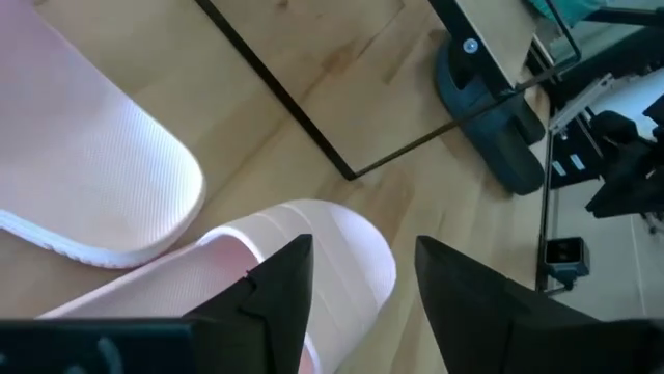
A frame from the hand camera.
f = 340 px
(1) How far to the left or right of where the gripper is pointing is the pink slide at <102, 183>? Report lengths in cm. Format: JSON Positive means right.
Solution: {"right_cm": -12.5}
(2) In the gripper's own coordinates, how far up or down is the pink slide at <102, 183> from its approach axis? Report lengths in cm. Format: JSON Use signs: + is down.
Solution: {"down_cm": -0.3}
